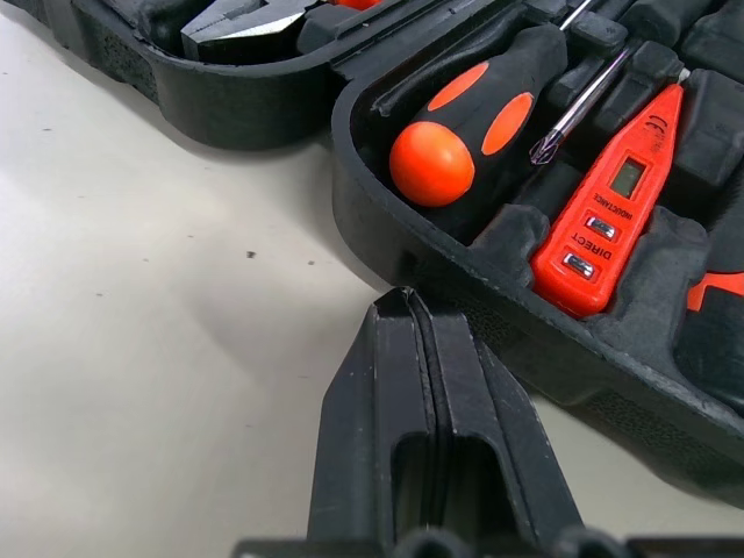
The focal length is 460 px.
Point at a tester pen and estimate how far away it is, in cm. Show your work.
Position in the image: (609, 204)
Edges: (583, 180), (650, 212)
Size in the image = √((650 - 583)² + (212 - 180)²) = 74 px
Actual size ≈ 1.8 cm
Depth = focal length × actual size / size in the image = 460 × 1.8 / 74 = 11.2 cm
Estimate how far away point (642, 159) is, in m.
0.122
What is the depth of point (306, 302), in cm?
10.7
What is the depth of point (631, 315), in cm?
9.2
